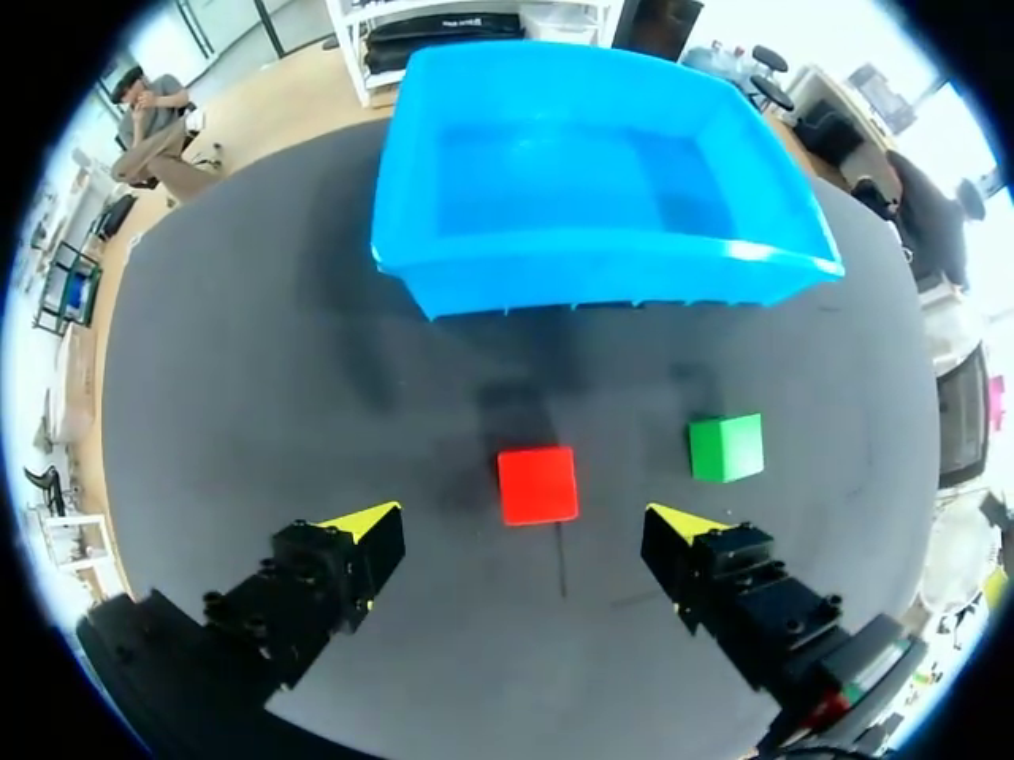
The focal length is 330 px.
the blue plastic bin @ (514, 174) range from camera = 0.17m.
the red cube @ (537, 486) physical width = 0.03m.
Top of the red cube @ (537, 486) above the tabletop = 0.03m.
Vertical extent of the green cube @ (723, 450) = 0.03m.
